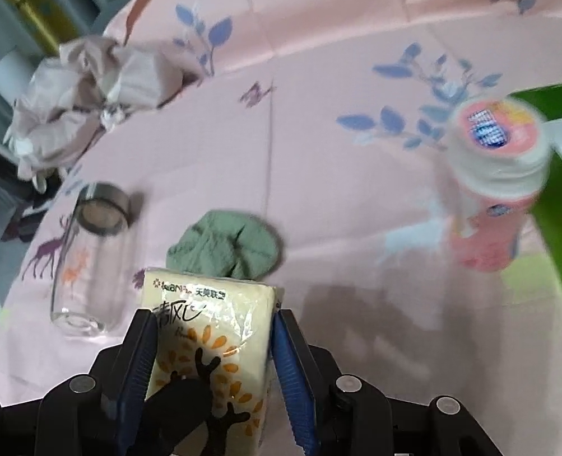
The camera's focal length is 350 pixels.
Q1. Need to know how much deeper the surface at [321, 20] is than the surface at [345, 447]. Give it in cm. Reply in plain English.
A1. The surface at [321, 20] sits 44.0 centimetres further back.

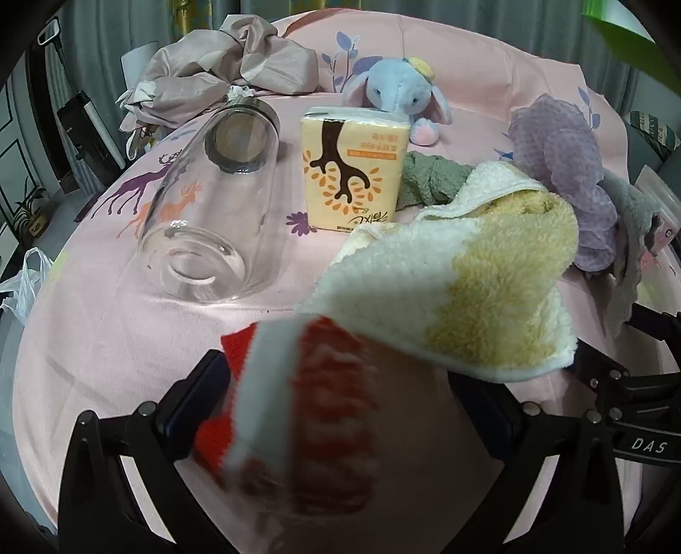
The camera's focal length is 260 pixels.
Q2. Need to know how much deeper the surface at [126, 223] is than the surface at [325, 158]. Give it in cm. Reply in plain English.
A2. The surface at [126, 223] sits 4.0 centimetres further back.

